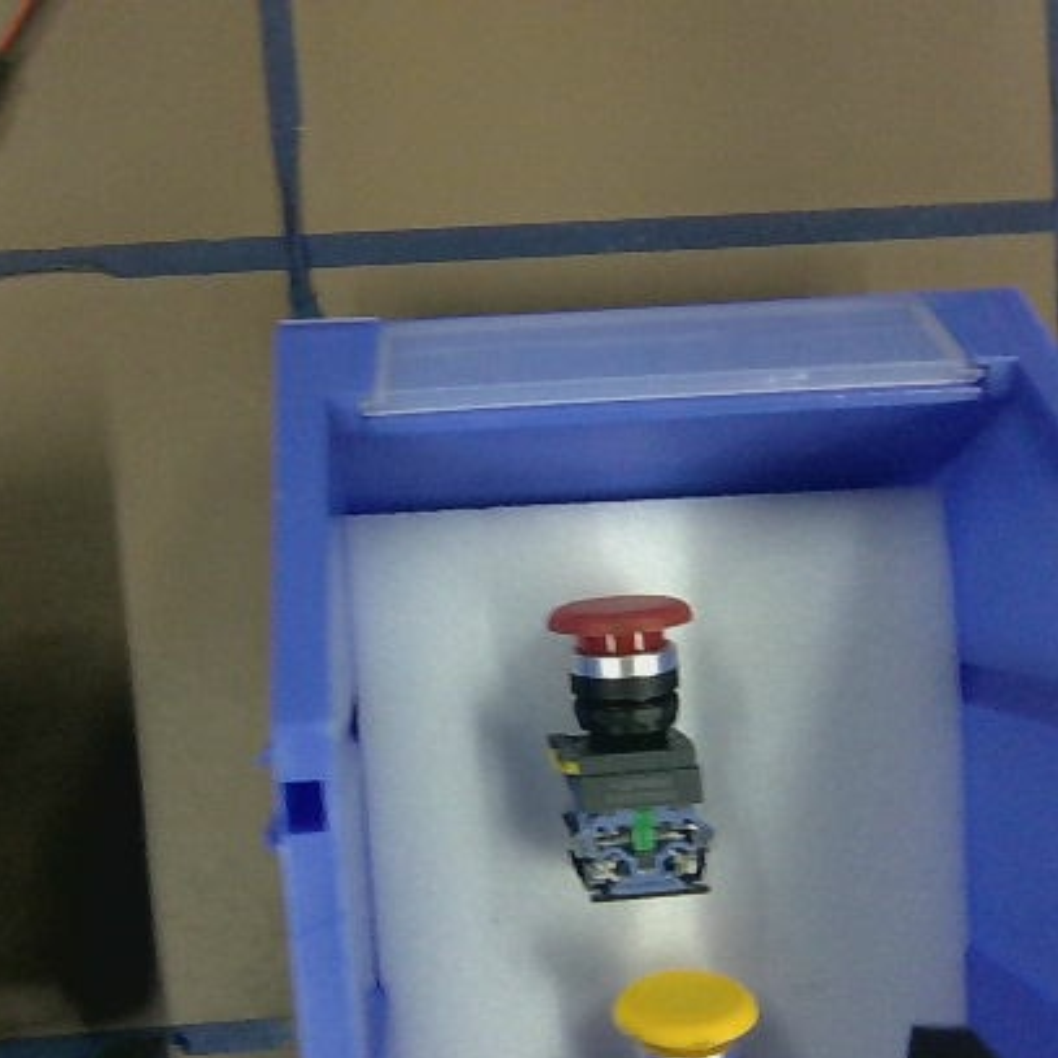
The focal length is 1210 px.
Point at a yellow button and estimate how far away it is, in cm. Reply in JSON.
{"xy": [677, 1012], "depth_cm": 34.0}
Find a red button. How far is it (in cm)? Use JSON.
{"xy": [630, 622], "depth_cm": 32.5}
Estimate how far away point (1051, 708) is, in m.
0.319
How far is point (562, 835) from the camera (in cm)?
36.7
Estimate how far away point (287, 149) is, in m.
0.360
